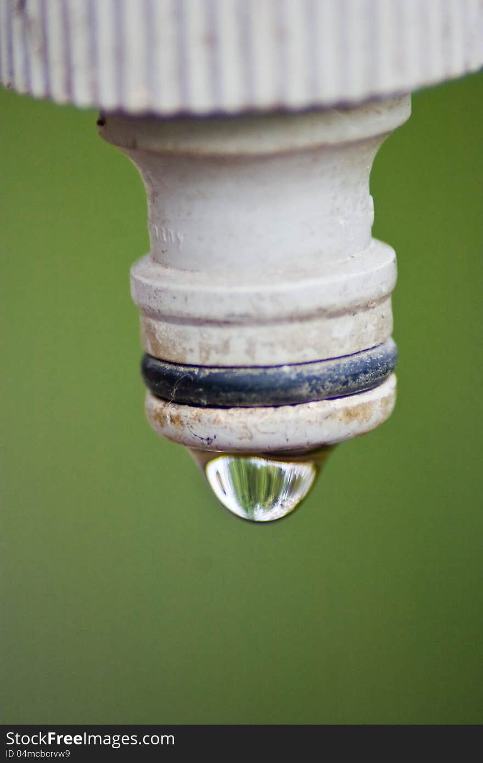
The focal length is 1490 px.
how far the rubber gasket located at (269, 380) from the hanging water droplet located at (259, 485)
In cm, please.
1.1 cm

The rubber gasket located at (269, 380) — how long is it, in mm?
15 mm

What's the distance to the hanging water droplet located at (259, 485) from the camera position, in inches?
3.8 in

